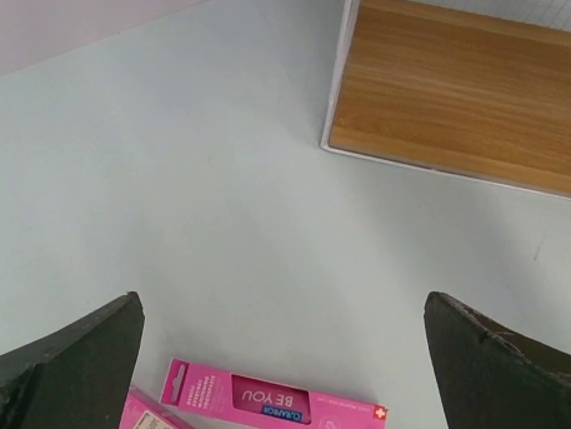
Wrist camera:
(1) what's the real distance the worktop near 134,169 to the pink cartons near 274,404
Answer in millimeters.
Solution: 252 millimetres
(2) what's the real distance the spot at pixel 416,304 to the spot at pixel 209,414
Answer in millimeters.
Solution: 199 millimetres
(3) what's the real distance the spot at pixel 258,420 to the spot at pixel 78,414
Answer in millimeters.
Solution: 283 millimetres
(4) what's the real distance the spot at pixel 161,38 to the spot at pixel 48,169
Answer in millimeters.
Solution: 179 millimetres
